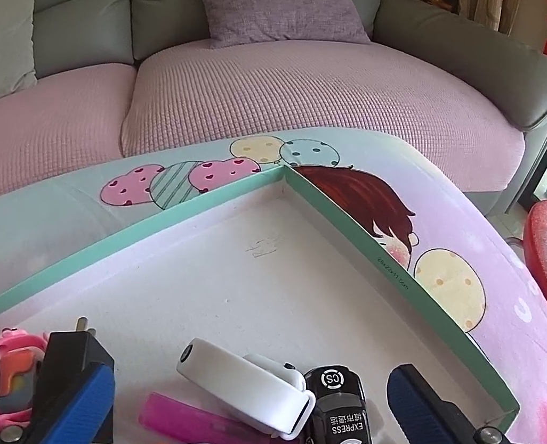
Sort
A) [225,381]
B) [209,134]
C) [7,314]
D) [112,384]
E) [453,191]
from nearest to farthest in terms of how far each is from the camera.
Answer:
[112,384]
[225,381]
[7,314]
[453,191]
[209,134]

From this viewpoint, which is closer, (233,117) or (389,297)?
(389,297)

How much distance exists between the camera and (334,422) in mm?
120

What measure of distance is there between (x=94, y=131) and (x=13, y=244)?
235 millimetres

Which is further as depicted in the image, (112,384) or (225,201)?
(225,201)

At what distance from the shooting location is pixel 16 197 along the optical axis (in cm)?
27.0

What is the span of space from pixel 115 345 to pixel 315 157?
0.24 m

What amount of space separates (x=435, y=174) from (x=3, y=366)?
0.40 m

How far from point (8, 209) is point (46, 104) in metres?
0.33

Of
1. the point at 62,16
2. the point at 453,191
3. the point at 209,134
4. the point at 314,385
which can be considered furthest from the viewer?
the point at 62,16

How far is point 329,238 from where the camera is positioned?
0.23 metres

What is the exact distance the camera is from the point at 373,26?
2.907ft

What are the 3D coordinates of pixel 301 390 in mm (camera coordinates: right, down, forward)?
(13, 70, 124)

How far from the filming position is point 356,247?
0.691 ft

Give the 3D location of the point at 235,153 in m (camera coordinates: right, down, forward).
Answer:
(-0.036, -0.067, 0.314)

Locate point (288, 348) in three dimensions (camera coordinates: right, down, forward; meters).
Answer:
(0.009, 0.071, 0.174)

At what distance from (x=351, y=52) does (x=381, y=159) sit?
45.1 cm

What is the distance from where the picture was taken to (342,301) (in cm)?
19.8

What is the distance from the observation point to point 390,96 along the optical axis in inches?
19.08

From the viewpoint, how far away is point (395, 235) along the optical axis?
0.771ft

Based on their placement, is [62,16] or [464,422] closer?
[464,422]

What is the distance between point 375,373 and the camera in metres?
0.16

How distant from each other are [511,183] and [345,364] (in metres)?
0.81
